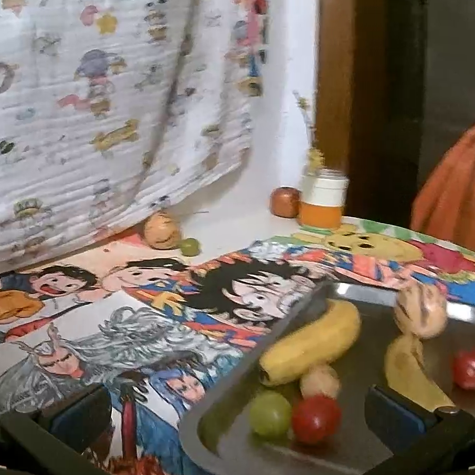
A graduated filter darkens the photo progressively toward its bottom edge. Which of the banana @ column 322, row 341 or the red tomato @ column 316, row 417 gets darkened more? The red tomato
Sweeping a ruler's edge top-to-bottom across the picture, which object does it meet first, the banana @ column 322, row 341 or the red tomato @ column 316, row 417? The banana
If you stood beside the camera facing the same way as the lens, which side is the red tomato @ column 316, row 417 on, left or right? Right
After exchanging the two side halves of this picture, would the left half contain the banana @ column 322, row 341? Yes
